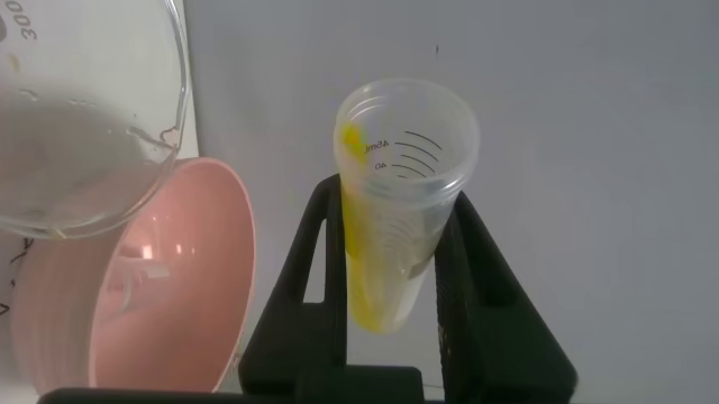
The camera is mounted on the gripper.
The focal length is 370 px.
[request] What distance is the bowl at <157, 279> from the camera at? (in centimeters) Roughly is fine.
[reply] 24
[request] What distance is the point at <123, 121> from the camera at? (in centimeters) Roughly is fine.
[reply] 23
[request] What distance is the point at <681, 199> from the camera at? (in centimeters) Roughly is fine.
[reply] 28
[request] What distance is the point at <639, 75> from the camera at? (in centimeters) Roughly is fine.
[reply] 25
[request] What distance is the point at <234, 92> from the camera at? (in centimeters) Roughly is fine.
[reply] 30
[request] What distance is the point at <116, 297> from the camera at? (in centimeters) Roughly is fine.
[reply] 22
